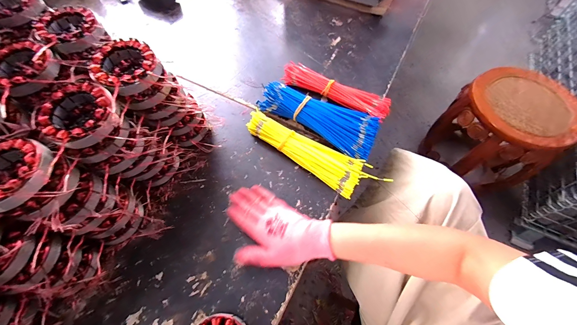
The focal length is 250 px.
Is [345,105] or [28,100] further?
[345,105]

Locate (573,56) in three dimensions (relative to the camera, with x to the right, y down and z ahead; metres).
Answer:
(1.049, -0.387, 0.921)

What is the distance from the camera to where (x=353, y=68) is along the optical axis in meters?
0.600

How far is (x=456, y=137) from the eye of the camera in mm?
1071

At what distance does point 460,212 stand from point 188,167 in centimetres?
49.5

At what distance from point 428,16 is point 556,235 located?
1509 millimetres

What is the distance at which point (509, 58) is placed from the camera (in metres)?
1.397

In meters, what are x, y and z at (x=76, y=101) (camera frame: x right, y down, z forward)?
(-0.284, -0.082, 0.337)

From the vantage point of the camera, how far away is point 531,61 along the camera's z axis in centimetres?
118.7

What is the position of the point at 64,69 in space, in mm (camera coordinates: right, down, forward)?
(-344, -143, 385)

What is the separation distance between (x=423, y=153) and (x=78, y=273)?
1141mm

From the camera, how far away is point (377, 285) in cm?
45.0

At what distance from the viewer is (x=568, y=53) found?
95.5 centimetres

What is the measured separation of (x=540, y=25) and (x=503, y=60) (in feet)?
0.725

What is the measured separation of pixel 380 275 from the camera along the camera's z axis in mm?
453

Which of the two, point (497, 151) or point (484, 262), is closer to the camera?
point (484, 262)

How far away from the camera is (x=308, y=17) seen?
2.273 feet

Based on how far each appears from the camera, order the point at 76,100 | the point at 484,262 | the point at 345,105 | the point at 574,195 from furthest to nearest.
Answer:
the point at 574,195 > the point at 345,105 > the point at 76,100 > the point at 484,262

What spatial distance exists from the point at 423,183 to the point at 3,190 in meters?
0.585

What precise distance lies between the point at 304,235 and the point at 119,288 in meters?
0.301

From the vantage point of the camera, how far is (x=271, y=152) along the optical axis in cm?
49.5

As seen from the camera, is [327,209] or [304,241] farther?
[327,209]

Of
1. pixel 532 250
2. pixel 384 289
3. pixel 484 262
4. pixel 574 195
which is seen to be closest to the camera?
pixel 484 262
